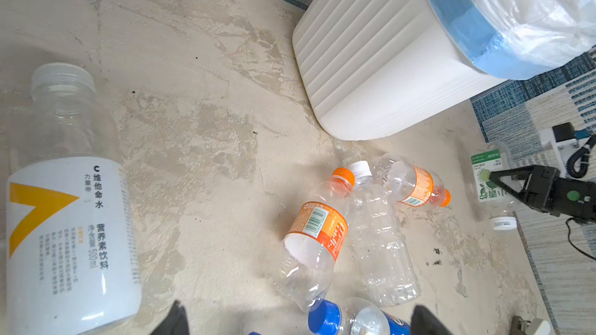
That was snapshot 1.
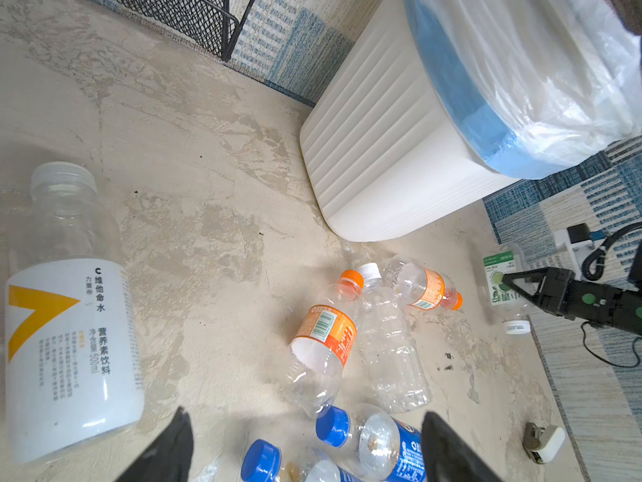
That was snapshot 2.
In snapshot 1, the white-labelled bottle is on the left.
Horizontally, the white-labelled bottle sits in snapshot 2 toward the left.
